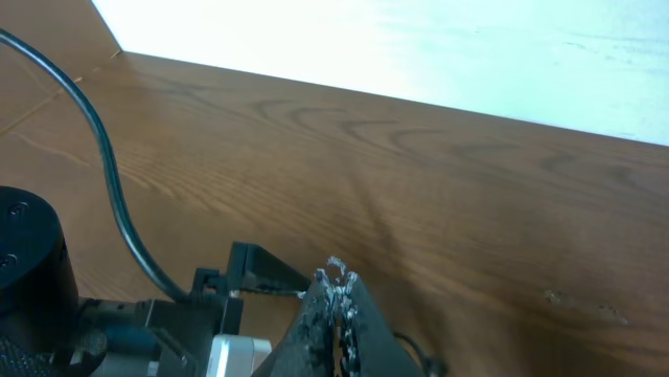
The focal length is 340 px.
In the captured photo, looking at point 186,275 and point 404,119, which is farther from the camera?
point 404,119

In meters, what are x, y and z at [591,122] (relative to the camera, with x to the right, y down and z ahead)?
(0.411, -0.102, 0.532)

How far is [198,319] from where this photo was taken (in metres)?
0.146

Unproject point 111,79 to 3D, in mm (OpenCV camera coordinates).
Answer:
(-546, -267, 835)

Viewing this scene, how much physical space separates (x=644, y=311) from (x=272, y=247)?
1.475ft

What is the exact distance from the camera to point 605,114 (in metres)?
0.513

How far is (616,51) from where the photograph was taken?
448mm

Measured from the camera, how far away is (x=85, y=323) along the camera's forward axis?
0.182 meters

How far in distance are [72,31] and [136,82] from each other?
0.639 feet

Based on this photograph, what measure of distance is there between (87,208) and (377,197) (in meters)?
0.488

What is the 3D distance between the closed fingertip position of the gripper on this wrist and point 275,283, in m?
0.136

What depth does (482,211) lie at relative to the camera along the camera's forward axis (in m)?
0.480

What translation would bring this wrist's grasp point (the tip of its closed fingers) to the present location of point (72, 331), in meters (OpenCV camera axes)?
(-0.137, 0.042, 0.083)

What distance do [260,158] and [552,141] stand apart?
0.484 m

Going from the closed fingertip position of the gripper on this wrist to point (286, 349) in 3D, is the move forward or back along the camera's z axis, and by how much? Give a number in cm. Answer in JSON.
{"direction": "back", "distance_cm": 3.1}

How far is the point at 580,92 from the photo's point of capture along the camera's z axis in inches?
19.89

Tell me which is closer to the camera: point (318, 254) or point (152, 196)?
point (318, 254)

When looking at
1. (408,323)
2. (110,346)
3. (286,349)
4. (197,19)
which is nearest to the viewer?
(286,349)

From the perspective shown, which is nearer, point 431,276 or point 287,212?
point 431,276

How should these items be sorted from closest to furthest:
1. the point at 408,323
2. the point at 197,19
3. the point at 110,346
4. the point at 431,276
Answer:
the point at 110,346 < the point at 408,323 < the point at 431,276 < the point at 197,19

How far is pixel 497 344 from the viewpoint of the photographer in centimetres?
37.3

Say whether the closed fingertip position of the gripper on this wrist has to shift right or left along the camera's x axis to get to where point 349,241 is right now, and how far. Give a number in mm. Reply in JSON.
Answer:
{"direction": "right", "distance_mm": 26}

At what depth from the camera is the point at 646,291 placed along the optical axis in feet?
1.273

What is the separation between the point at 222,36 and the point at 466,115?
1.750ft

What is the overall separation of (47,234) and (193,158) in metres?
0.497

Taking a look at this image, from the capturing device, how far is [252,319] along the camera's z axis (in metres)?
0.423

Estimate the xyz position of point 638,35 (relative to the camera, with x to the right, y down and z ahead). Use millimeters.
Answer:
(389, -192, 427)
